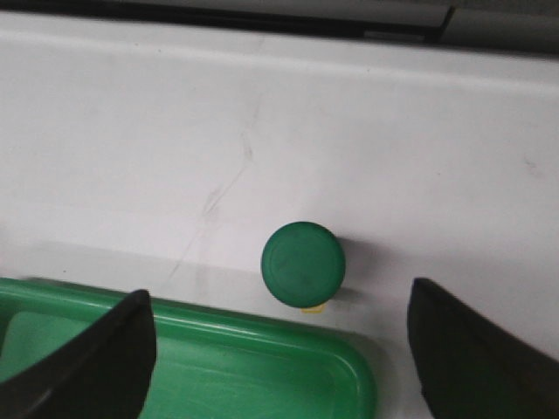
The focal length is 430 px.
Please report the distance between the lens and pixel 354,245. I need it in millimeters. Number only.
271

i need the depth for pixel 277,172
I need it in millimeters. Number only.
285

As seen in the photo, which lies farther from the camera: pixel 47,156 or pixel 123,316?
pixel 47,156

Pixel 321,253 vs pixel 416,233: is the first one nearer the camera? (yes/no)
Yes.

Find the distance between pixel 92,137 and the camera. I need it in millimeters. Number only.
302

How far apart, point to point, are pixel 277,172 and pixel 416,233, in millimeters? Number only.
96

